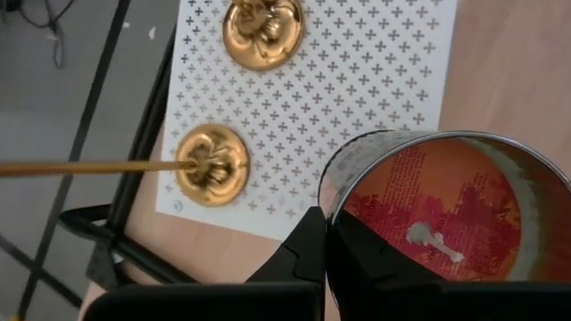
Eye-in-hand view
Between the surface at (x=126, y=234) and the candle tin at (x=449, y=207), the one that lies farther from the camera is the surface at (x=126, y=234).
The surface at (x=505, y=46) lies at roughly 30.0cm from the camera.
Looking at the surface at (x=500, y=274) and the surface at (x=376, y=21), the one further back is the surface at (x=376, y=21).
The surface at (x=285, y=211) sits 22.9cm from the camera.
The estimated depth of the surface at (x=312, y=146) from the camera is 22.4cm.
